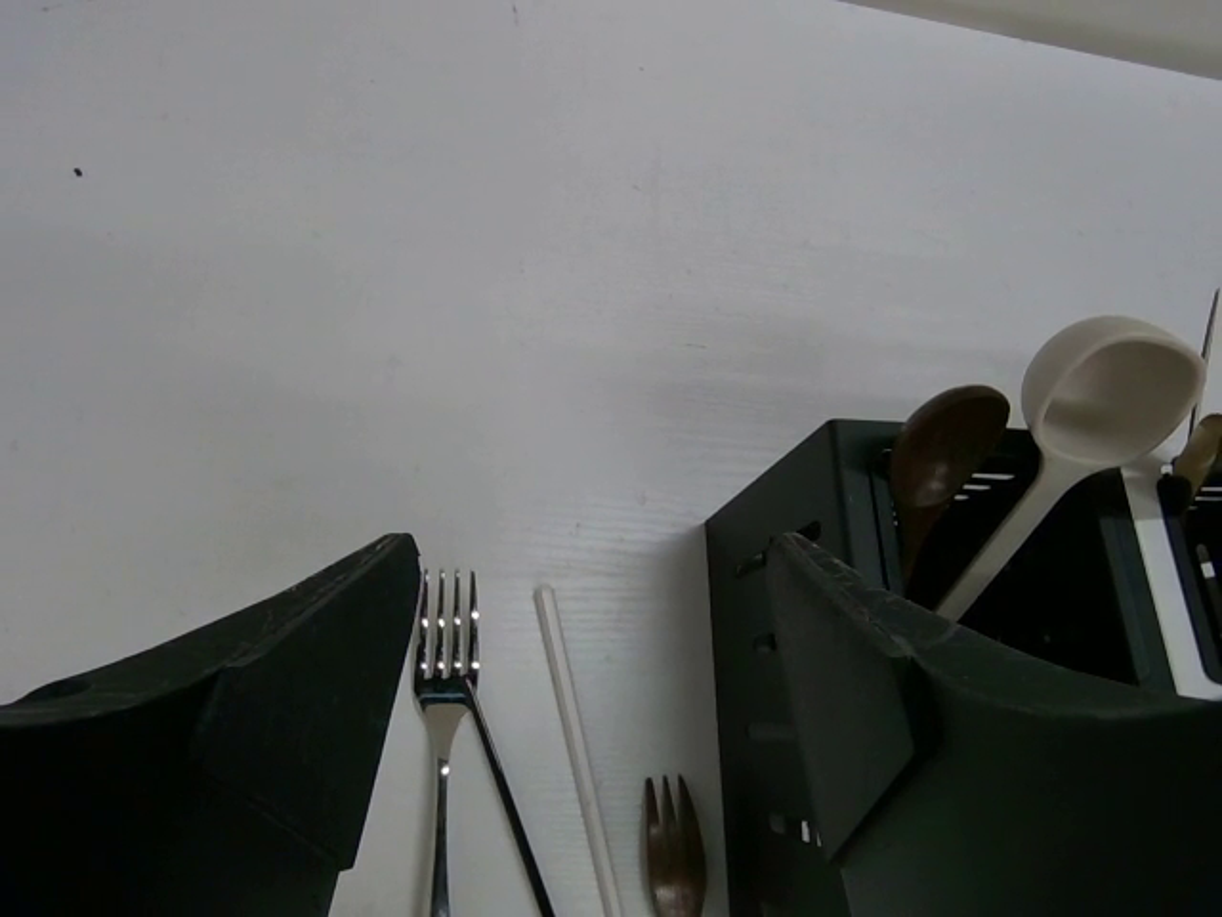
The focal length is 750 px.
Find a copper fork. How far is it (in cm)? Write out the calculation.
Position in the image: (676, 870)
Opposite edges: (645, 848), (702, 845)
Size in the image = sqrt((702 - 645)^2 + (848 - 845)^2) = 57 px
Physical size ≈ 2.3 cm
Distance = focal length * physical size / size in the image = 750 * 2.3 / 57 = 30.3 cm
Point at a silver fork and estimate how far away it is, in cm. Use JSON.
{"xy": [447, 639], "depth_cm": 31.1}
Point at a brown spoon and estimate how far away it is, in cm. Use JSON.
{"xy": [948, 438], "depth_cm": 21.6}
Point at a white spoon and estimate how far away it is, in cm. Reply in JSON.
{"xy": [1114, 383], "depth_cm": 22.1}
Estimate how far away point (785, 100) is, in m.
0.452
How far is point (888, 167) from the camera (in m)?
0.452
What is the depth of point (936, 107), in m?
0.477
